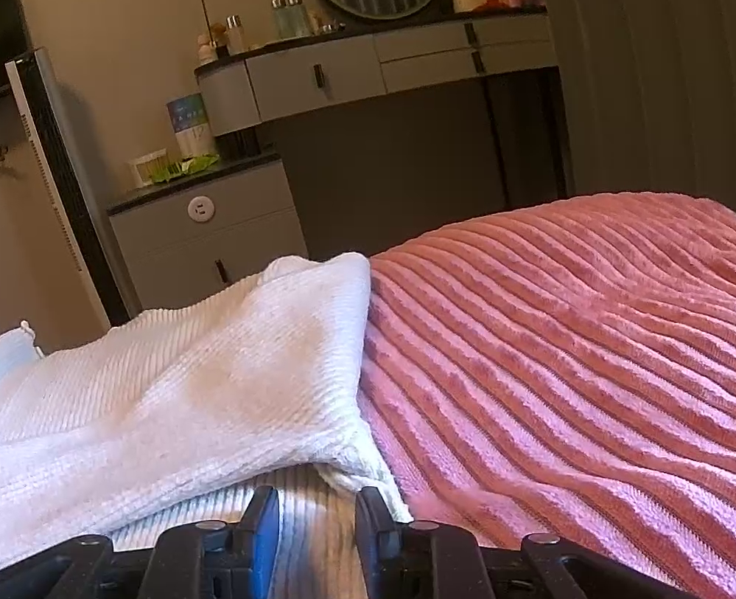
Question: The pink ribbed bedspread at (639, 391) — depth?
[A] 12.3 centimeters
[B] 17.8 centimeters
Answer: B

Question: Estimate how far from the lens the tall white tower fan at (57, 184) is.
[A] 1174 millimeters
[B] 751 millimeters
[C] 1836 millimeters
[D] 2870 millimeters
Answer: A

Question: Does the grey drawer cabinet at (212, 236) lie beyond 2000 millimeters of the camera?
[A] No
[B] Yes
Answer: A

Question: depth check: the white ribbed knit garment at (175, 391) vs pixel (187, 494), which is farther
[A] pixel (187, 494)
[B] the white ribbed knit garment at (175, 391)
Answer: B

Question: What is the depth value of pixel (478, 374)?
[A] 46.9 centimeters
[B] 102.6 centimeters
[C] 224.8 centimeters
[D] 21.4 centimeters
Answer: D

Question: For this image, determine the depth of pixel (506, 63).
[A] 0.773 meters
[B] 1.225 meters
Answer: B

